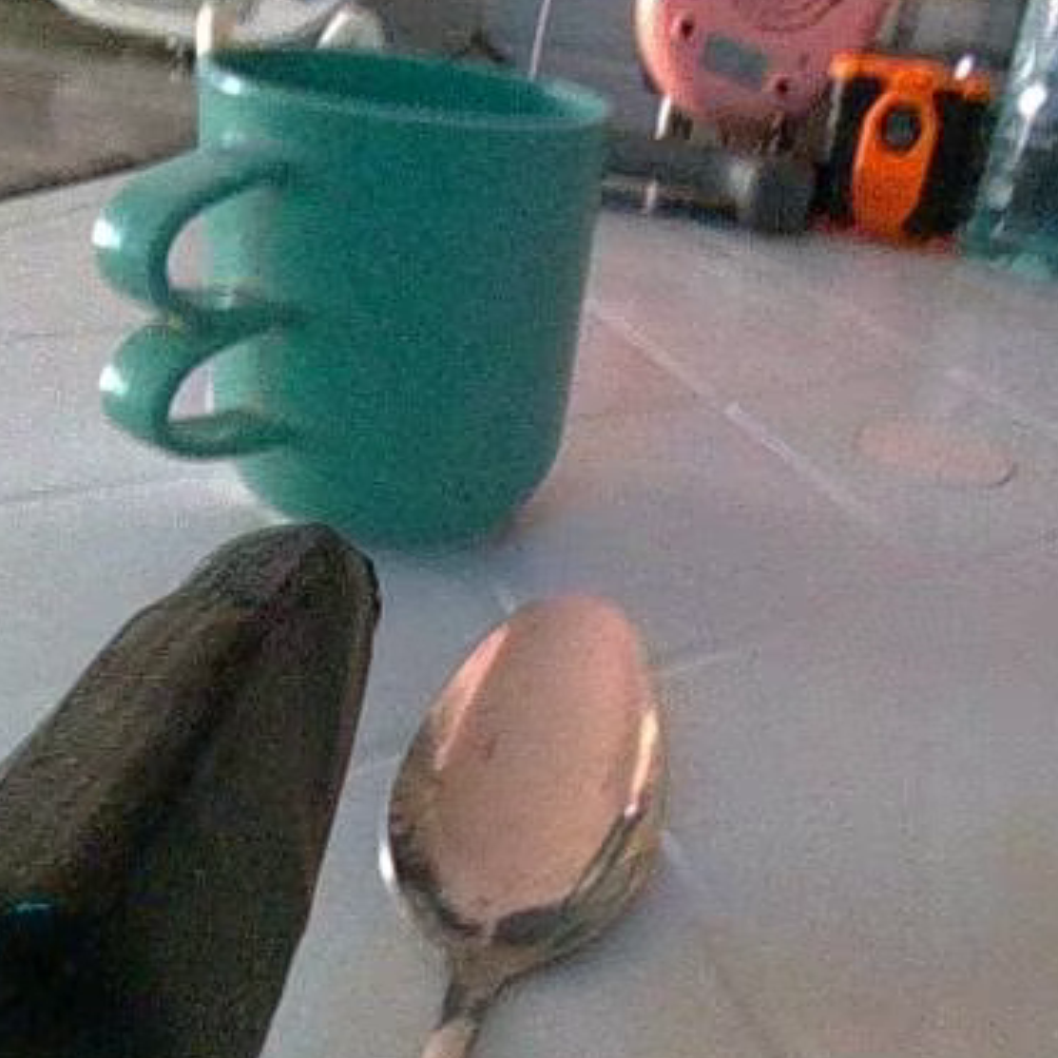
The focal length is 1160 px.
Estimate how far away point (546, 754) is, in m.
0.18
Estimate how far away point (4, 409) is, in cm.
28.5
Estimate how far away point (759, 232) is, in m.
0.57
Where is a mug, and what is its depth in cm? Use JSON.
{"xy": [400, 280], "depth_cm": 20.2}
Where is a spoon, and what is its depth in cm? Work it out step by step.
Pixel: (526, 765)
Edges: (385, 817), (573, 951)
Span in pixels = √((573 - 385)² + (951 - 817)²) = 231 px
Real span ≈ 3.3 cm
Depth = focal length · real span / span in pixels = 1160 · 3.3 / 231 = 16.6 cm
